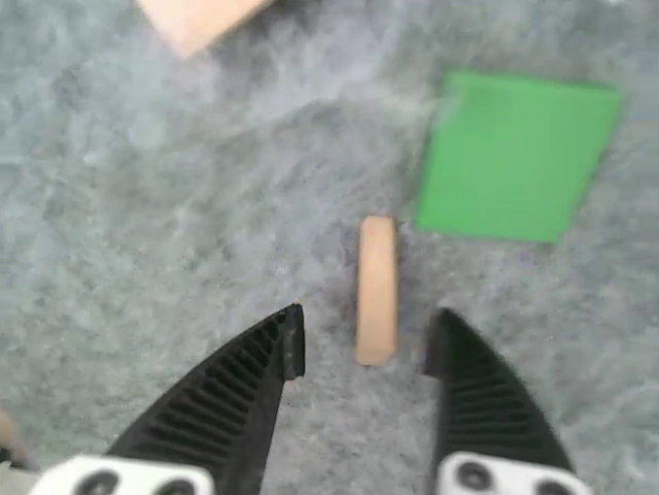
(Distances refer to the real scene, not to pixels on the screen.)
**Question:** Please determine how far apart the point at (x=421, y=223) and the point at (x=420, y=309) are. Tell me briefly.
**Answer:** Just about 33 mm.

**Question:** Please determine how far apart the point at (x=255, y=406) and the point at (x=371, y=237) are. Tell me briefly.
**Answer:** Just about 48 mm.

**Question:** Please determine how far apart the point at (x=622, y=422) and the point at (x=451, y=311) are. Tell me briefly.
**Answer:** Just about 72 mm.

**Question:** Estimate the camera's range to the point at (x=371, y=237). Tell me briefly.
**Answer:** Around 116 mm.

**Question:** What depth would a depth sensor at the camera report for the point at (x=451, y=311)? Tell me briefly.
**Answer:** Depth: 127 mm.

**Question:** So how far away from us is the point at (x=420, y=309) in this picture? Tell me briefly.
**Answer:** Close to 132 mm.

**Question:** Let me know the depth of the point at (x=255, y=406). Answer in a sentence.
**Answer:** I'd say 92 mm.

